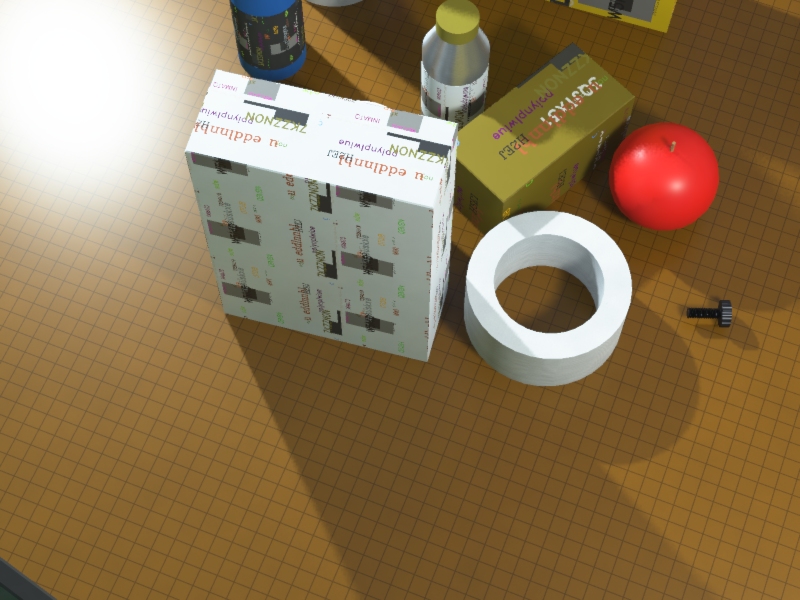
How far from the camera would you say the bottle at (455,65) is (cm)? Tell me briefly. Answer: The depth is 106.1 cm.
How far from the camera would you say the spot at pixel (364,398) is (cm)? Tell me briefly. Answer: The depth is 105.3 cm.
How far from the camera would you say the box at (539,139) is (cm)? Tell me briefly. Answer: The depth is 106.6 cm.
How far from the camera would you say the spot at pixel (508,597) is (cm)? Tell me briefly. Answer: The depth is 99.3 cm.
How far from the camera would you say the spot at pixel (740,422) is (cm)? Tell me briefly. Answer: The depth is 104.6 cm.
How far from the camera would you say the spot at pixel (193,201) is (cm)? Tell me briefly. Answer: The depth is 112.1 cm.
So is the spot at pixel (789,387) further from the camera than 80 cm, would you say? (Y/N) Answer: Y
